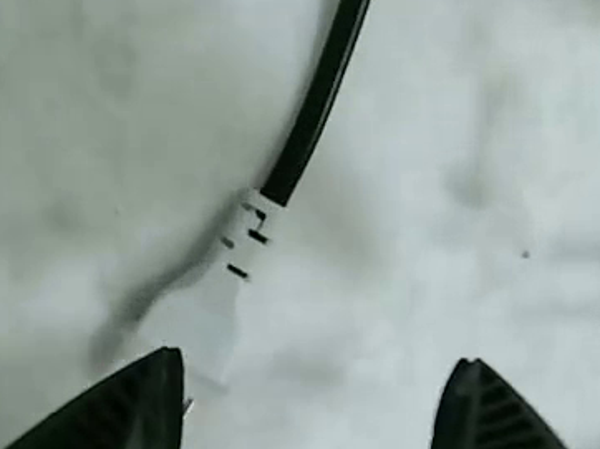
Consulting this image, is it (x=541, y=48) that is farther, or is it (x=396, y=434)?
(x=396, y=434)

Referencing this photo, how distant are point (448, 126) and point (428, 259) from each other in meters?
0.025

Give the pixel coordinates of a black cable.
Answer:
(330,80)

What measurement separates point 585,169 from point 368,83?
1.68 inches

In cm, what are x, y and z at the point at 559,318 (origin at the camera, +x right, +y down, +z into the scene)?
(5.0, 1.9, 15.3)

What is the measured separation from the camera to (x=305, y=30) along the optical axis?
13.5cm

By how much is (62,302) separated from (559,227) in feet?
0.316

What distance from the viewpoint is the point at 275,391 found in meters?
0.154

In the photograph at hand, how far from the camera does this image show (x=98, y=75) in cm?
13.4

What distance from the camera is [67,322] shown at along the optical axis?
0.483 ft

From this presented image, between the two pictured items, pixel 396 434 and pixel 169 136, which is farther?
pixel 396 434

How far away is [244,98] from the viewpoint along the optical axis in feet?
0.450

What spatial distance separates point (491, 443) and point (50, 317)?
0.286 feet

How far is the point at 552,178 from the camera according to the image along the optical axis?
0.145m

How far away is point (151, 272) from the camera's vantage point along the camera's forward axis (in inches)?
5.72

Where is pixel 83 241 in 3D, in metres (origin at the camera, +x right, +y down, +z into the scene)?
(-0.042, 0.003, 0.143)

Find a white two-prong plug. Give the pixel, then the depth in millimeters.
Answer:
(209, 325), 149 millimeters

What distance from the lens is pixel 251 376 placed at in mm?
153
